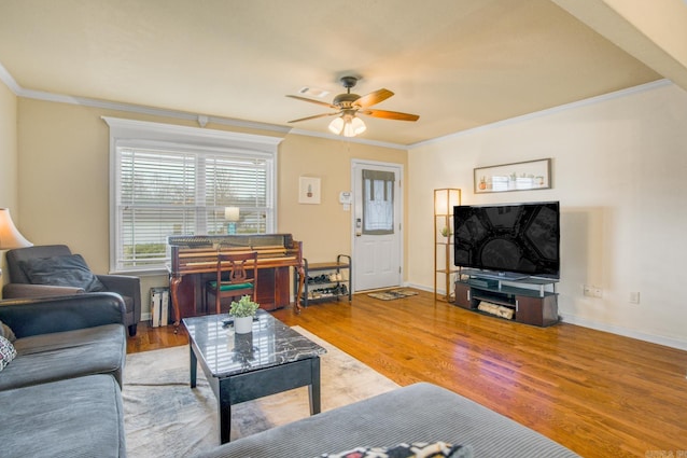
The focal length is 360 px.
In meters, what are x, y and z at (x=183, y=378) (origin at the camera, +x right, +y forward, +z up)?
(-1.17, 2.68, -1.10)

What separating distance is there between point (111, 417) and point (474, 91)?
3787 millimetres

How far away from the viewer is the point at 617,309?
3.73 metres

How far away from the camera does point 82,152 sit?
3905 mm

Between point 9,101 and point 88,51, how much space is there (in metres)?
1.31

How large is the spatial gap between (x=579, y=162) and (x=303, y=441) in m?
4.23

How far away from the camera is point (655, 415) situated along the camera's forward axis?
2198mm

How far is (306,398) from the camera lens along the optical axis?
7.90 feet

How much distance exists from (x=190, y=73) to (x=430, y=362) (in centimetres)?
324

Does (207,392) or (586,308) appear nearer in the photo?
(207,392)

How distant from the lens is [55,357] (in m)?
1.93

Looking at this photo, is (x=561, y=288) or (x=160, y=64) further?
(x=561, y=288)

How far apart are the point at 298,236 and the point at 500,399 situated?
3.41m

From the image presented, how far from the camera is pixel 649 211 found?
3.49 m

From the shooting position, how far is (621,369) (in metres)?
2.86

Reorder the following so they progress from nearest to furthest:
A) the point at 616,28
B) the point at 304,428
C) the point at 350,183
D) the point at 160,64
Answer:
the point at 304,428 < the point at 616,28 < the point at 160,64 < the point at 350,183

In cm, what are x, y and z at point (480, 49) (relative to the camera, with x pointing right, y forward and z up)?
(104, 275, 136)

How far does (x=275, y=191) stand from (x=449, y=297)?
2892 millimetres

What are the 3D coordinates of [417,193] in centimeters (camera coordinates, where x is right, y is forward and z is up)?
(124, 614, 60)

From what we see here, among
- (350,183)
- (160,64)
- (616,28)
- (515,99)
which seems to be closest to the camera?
(616,28)

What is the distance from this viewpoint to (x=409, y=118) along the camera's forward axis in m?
3.34

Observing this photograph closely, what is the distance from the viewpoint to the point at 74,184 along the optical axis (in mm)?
3876

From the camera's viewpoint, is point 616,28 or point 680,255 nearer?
point 616,28
